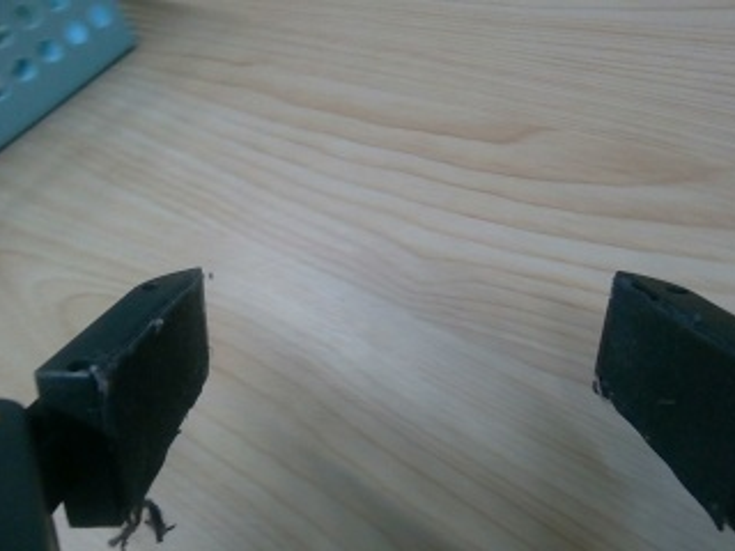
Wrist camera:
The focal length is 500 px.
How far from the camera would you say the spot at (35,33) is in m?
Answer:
0.21m
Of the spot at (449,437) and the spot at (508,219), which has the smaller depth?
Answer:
the spot at (449,437)
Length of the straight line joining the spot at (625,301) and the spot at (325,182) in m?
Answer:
0.11m
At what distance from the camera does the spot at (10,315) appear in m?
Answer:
0.16m
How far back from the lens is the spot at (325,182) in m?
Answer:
0.17m
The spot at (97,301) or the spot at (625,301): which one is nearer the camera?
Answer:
the spot at (625,301)
